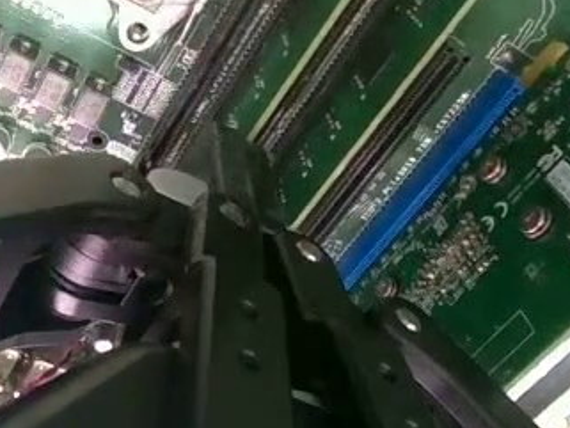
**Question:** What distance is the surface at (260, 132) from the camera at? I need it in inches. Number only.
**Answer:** 7.3

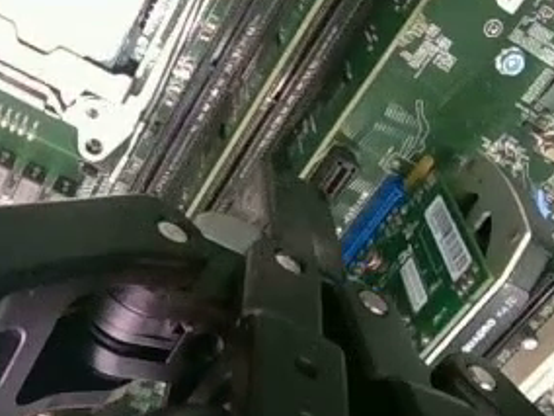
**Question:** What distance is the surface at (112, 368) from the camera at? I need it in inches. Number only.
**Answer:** 4.3

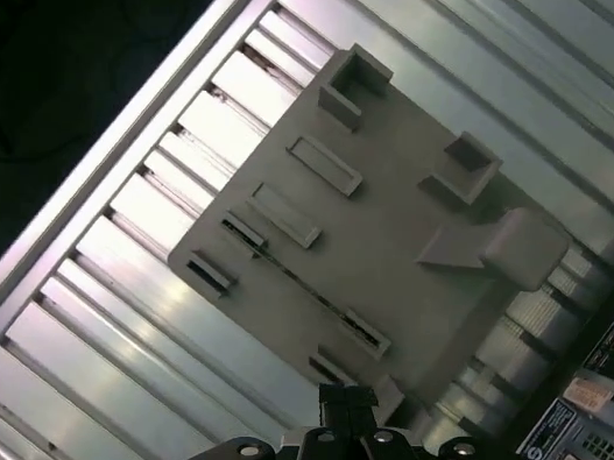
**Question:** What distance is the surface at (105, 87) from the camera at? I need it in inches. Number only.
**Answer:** 46.1

